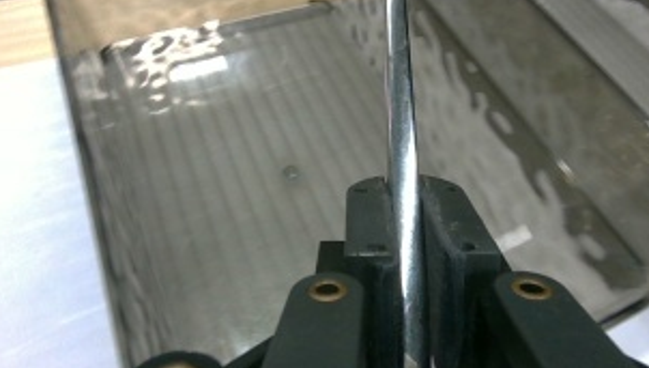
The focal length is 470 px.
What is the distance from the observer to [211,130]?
0.259m

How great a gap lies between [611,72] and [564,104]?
125mm

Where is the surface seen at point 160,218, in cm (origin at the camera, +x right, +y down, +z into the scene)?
(-7.8, 1.6, 22.9)

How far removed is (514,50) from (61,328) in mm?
246

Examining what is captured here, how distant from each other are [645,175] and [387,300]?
16.1 centimetres

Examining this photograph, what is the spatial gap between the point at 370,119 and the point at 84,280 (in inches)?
6.41

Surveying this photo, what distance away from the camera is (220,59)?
29.0 centimetres

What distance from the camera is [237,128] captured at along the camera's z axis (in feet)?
0.854

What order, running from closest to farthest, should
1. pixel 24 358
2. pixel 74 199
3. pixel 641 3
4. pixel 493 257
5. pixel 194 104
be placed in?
pixel 493 257 → pixel 24 358 → pixel 74 199 → pixel 194 104 → pixel 641 3

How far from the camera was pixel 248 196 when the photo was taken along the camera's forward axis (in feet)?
0.777

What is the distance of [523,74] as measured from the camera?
9.17 inches

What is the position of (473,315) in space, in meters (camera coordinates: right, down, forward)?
(0.025, 0.022, 0.077)

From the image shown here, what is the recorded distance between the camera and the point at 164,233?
8.86 inches

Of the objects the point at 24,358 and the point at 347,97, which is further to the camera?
the point at 347,97

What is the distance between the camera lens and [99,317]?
20.5 centimetres

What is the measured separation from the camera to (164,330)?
198 millimetres

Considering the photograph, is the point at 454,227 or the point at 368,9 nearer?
the point at 454,227

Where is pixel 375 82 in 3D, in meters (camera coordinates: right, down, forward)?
(0.031, -0.062, 0.283)

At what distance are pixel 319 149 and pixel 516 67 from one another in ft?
0.370

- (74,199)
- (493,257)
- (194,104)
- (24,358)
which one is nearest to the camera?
(493,257)

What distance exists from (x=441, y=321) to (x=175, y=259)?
0.534 ft

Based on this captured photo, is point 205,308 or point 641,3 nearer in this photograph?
point 205,308

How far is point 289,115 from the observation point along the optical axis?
267 millimetres
